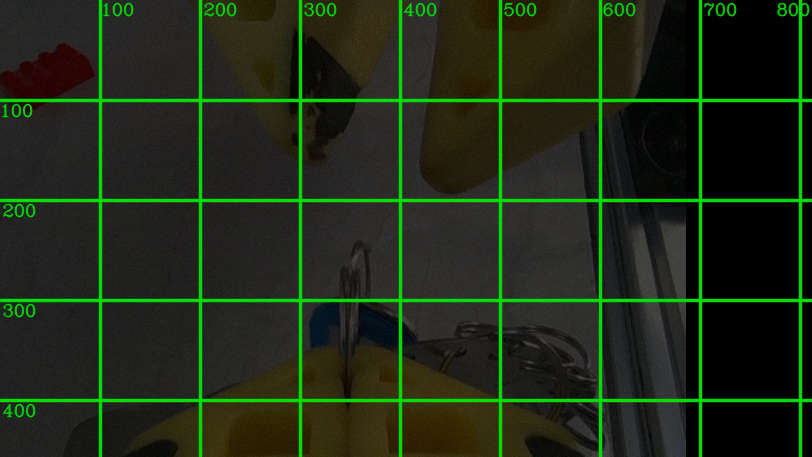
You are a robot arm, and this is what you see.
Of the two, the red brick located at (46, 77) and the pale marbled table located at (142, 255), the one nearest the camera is the pale marbled table.
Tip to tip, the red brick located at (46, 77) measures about 6.7 cm.
